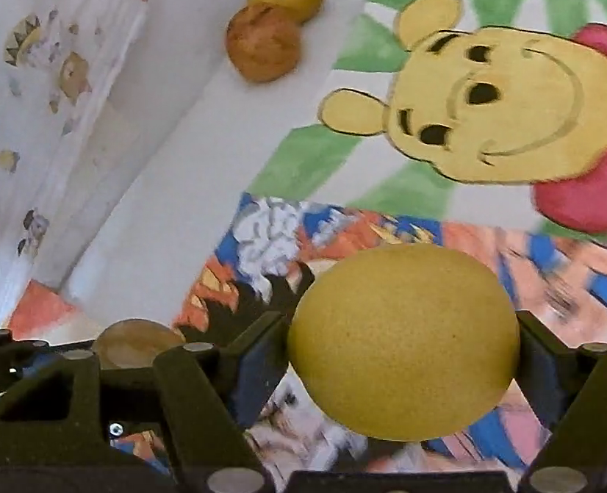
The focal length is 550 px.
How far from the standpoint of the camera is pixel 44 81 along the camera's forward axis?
12.93 inches

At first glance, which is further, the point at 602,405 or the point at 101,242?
the point at 101,242

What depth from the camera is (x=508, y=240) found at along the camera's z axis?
0.851 feet

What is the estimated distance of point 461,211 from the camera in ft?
0.973

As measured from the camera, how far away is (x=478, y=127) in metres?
0.334

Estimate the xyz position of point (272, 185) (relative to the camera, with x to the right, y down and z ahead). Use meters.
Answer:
(-0.022, -0.042, 0.378)

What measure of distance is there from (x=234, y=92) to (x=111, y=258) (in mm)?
173

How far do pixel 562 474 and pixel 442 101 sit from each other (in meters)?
0.334

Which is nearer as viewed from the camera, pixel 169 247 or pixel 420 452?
pixel 420 452

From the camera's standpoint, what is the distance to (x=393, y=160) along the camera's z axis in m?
0.345

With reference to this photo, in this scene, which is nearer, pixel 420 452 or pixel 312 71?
pixel 420 452

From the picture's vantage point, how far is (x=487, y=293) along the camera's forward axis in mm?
112

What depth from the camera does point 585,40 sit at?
1.075 feet

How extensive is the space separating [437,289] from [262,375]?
4.0 cm

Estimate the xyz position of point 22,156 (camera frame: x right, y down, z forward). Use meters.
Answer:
(-0.197, -0.056, 0.341)

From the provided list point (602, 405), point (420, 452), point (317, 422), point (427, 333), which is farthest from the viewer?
point (317, 422)

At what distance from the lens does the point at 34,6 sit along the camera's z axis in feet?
0.999

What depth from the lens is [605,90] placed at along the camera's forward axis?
30.4 cm

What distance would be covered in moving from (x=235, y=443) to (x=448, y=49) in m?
0.370

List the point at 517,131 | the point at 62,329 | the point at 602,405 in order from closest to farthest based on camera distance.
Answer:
the point at 602,405 < the point at 517,131 < the point at 62,329

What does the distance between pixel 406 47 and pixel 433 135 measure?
9.5cm

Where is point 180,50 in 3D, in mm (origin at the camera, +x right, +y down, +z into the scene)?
(-111, -166, 449)

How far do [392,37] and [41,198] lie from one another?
11.51 inches
